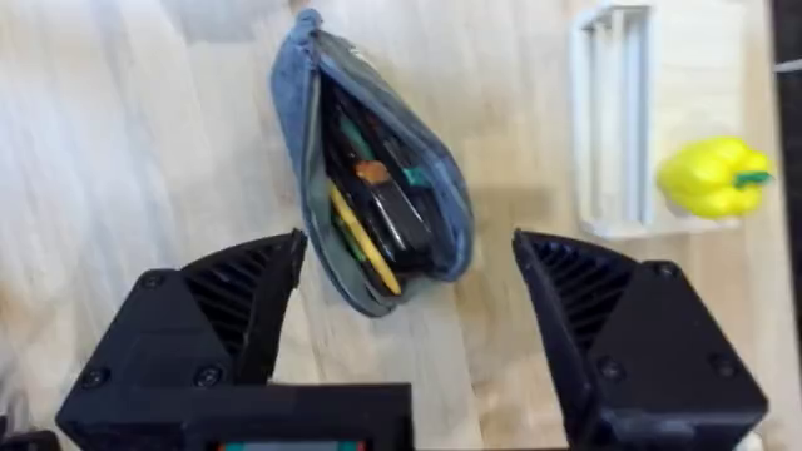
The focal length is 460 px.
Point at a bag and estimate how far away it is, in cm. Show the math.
Pixel: (385, 204)
Endpoints: (294, 25), (425, 286)
Apparent span = sqrt((425 - 294)^2 + (286 - 25)^2) = 292 px
Physical span: about 23.1 cm
Depth = focal length * physical span / apparent span = 460 * 23.1 / 292 = 36.4 cm
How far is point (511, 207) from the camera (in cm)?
41.4
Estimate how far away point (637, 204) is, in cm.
37.1
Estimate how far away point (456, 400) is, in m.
0.431
